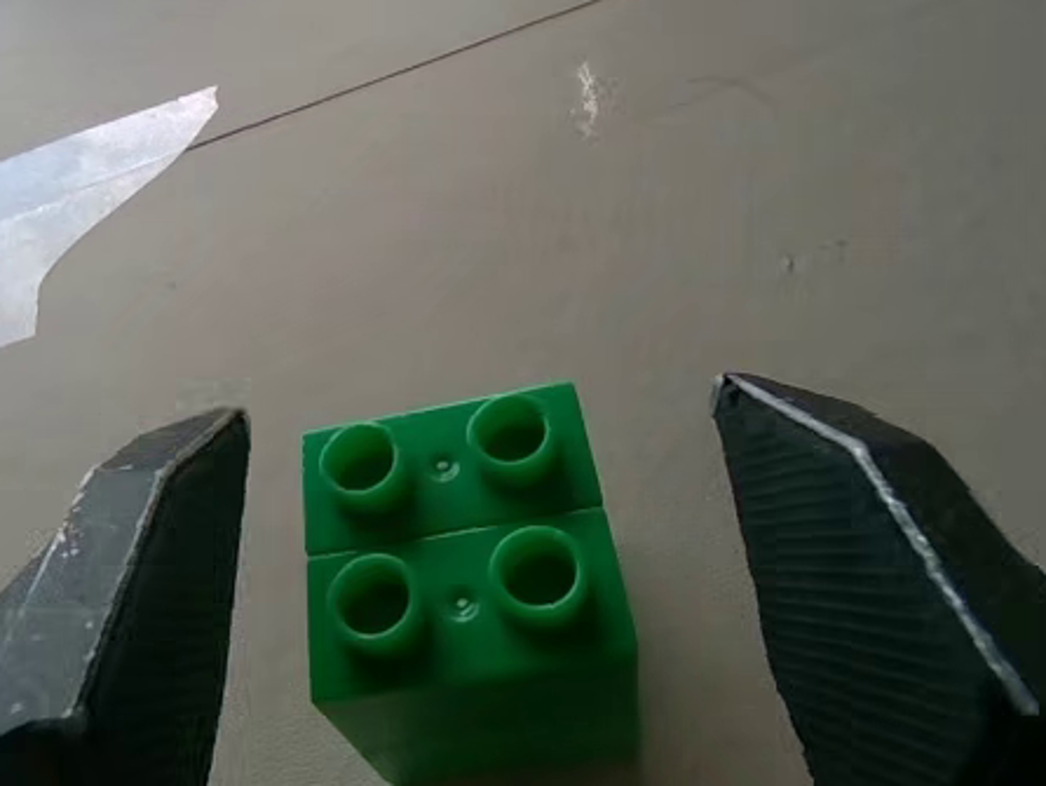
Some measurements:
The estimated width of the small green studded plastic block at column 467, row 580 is 3.2 cm.
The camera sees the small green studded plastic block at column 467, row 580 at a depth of 9.5 cm.
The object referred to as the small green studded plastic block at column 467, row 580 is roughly 4.5 cm long.
